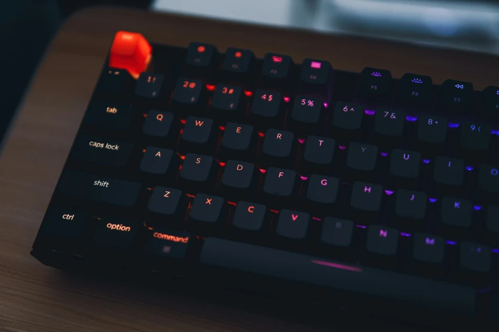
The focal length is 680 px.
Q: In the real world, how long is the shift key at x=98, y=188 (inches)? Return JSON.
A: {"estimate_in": 1.5}
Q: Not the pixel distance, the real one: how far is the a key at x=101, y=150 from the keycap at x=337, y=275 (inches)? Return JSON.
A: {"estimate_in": 5.0}
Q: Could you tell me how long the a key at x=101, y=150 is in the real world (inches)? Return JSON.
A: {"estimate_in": 1.1}
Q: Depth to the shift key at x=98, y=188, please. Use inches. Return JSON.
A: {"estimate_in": 12.9}
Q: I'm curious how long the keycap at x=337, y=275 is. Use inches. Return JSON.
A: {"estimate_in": 4.9}
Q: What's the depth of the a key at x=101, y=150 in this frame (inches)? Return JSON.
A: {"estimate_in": 13.1}
